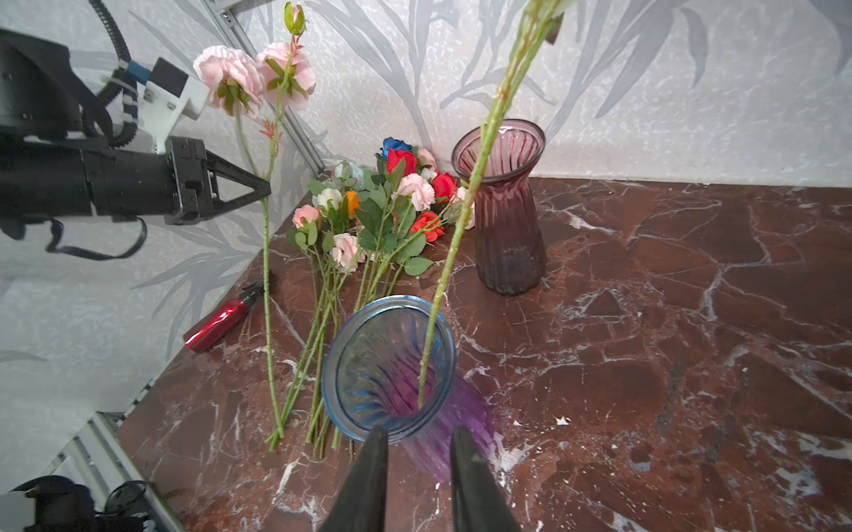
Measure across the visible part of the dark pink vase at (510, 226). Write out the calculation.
Real size ≈ 22.0 cm
Endpoints: (509, 119), (511, 295)
Size in pixels = sqrt((511 - 509)^2 + (295 - 119)^2) = 176 px
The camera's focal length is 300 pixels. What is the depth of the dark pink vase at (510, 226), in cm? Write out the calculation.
Distance = focal length * real size / size in pixels = 300 * 22.0 / 176 = 37.5 cm
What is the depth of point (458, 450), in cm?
8.0
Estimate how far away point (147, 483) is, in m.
0.47
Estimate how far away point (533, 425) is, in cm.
35.4
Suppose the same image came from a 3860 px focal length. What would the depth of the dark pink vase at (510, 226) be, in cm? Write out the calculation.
Distance = focal length * real size / size in pixels = 3860 * 22.0 / 176 = 482.5 cm
